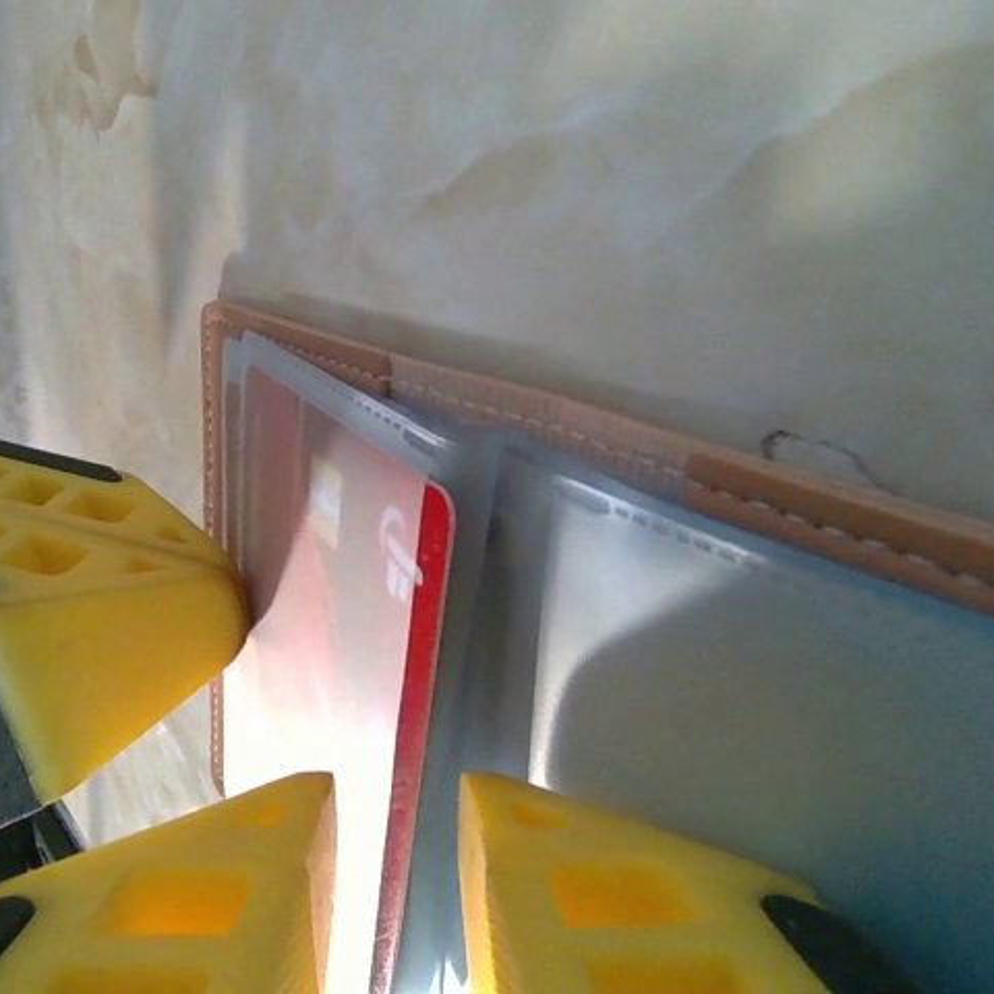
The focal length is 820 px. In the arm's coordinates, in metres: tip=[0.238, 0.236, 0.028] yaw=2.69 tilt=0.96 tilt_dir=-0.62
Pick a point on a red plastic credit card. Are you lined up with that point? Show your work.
Red plastic credit card: pixel (355, 601)
Spot straight below the gripper: (503, 764)
Offset right in the picture ≈ -0.027 m
Offset up in the picture ≈ 0.014 m
Picture right, in the arm's axes = (cos(yaw), sin(yaw)) = (cos(2.69), sin(2.69)) = (-0.900, 0.436)
Picture up, in the arm's axes = (-sin(yaw), cos(yaw)) = (-0.436, -0.900)
Move = offset right × picture right + offset up × picture up = -0.027 × (-0.900, 0.436) + 0.014 × (-0.436, -0.900) = (0.018, -0.024) m
Goal = tip + move = (0.238, 0.236) + (0.018, -0.024) = (0.256, 0.212) m
Distance to move = √(0.018² + (-0.024)²) = 0.030 m
Lined up (within 0.02 m)? 0.030 ≥ 0.02, so no
